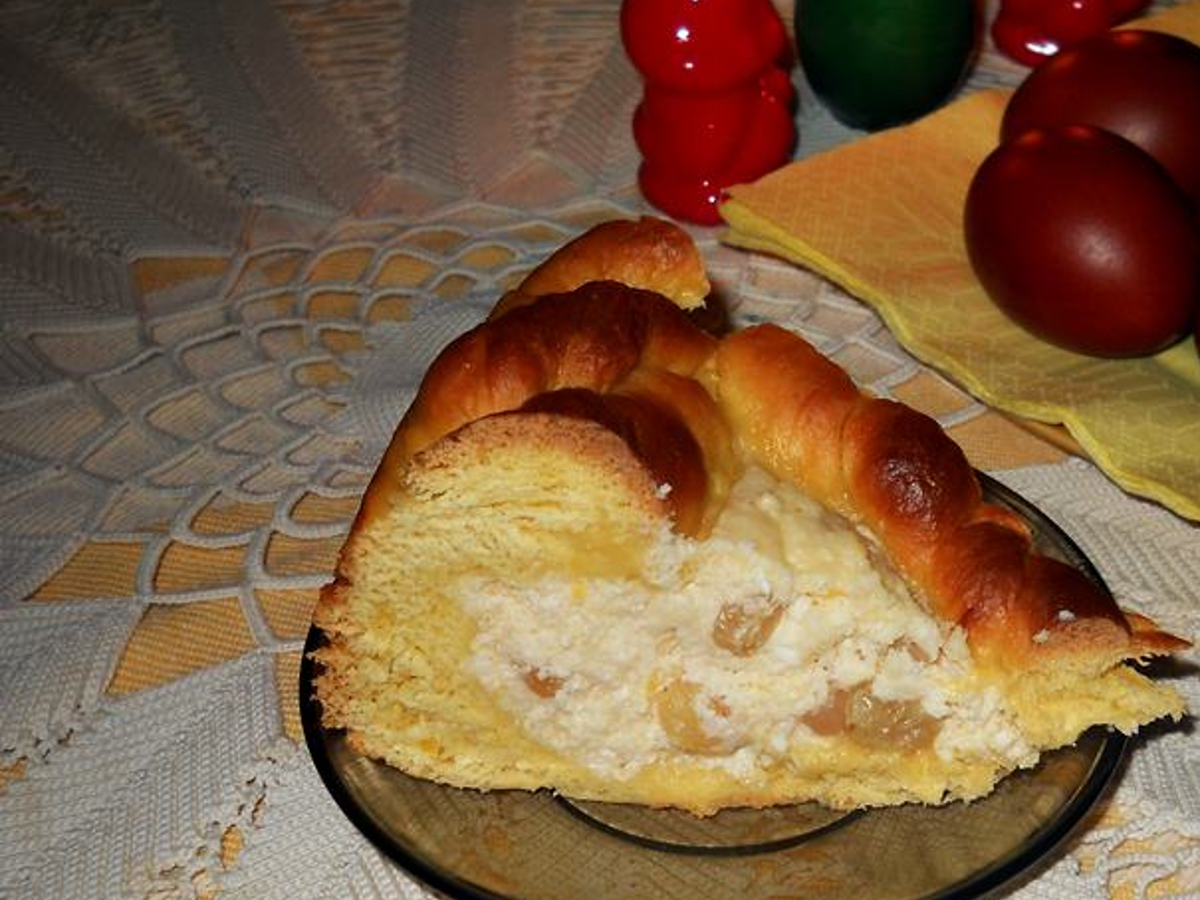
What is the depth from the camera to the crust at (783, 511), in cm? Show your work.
Opposite edges: (317, 645), (1184, 645)
Actual size parallel to the image plane ≈ 14.3 cm
Apparent size = 1184 - 317 = 867 px
Focal length ≈ 1880 px
Distance = focal length * actual size / apparent size = 1880 * 14.3 / 867 = 31.0 cm
